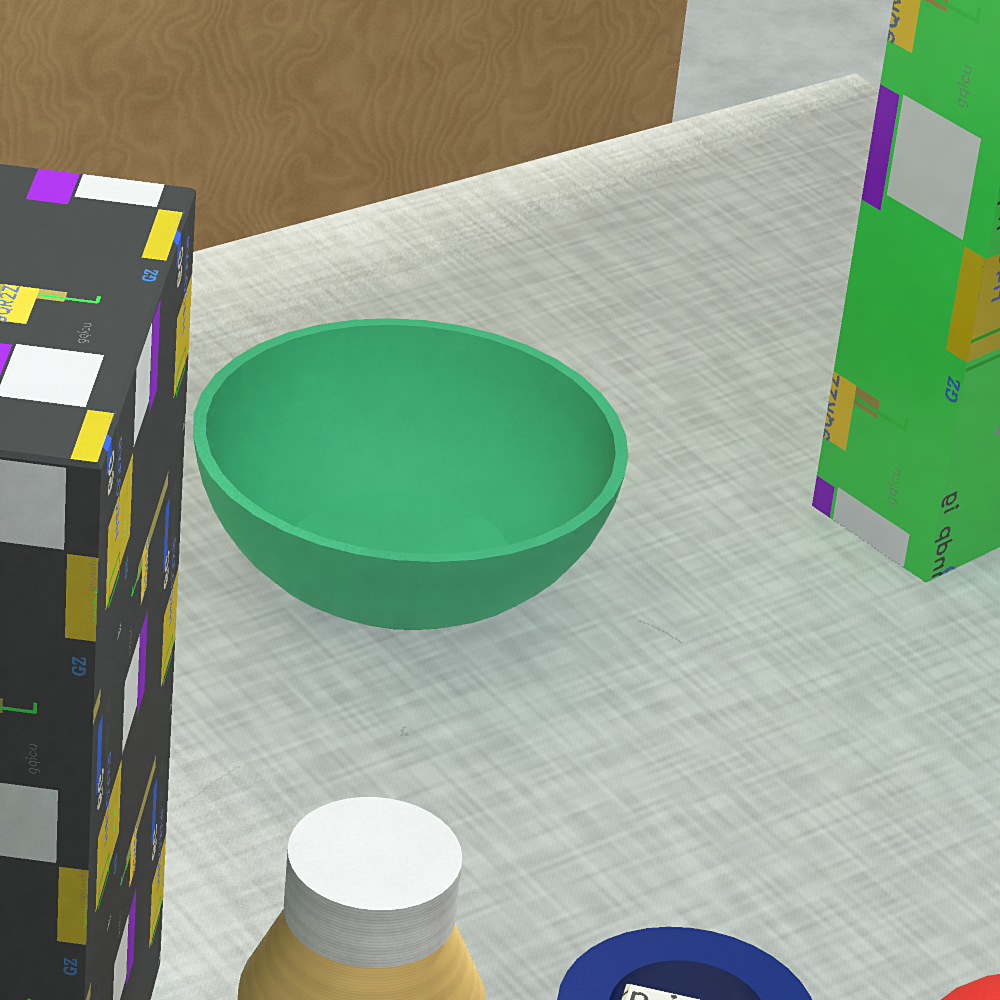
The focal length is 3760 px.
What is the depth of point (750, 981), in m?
0.759
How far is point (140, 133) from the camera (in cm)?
110.5
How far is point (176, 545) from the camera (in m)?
0.711
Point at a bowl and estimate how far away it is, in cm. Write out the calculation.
Position in the image: (407, 468)
Edges: (200, 474), (624, 474)
Apparent span = 624 - 200 = 424 px
Physical span ~ 9.8 cm
Depth = focal length * physical span / apparent span = 3760 * 9.8 / 424 = 86.9 cm
